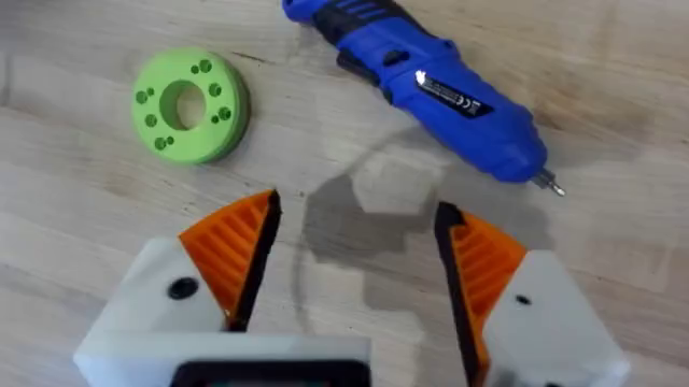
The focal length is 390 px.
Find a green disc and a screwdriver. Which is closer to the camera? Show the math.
Green disc: pixel (183, 68), depth ≈ 29.3 cm
Screwdriver: pixel (405, 59), depth ≈ 24.8 cm
Depths: 24.8 < 29.3
Closer: screwdriver
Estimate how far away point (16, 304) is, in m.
0.353
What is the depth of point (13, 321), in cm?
35.5
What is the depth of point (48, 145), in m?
0.338
